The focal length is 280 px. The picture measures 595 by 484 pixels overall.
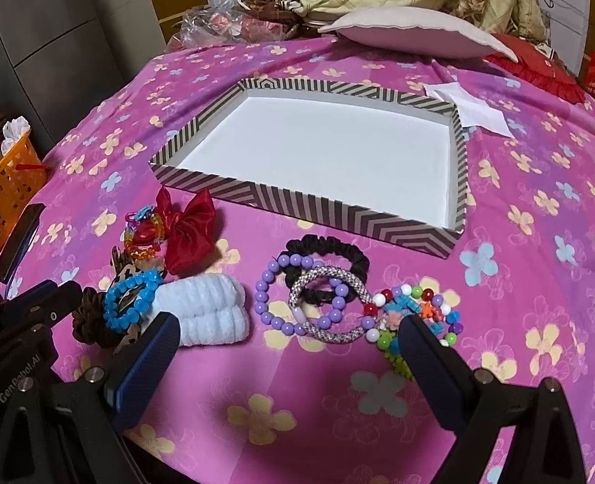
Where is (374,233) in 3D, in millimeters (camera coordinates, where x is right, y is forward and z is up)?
(64, 224, 7)

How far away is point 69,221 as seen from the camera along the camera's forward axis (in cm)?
30.4

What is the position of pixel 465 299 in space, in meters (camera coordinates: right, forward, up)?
(0.134, 0.190, -0.046)

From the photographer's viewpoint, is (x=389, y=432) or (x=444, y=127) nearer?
(x=389, y=432)

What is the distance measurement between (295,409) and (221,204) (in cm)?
20.5

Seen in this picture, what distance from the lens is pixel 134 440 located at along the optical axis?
0.148m

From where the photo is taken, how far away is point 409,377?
16.3cm

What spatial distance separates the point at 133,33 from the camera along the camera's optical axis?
108.8cm

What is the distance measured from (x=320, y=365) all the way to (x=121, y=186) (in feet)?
1.123

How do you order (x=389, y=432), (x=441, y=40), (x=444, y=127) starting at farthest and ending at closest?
(x=441, y=40)
(x=444, y=127)
(x=389, y=432)

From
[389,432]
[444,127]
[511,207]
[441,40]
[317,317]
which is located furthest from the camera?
[441,40]

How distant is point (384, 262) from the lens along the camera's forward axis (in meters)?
0.220

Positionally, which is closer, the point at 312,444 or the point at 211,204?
the point at 312,444

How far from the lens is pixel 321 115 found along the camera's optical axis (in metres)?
0.353

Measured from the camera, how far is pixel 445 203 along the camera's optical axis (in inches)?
9.62

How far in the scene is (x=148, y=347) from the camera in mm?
81

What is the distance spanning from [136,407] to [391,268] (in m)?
0.198

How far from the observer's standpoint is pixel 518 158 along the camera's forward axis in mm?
278

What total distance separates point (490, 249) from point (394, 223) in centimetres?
9.8

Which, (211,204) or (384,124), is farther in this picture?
(384,124)

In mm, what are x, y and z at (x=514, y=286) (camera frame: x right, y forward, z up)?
(188, 186, -39)

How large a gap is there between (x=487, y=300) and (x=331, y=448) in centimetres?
16.1

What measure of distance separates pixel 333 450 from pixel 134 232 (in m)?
0.275
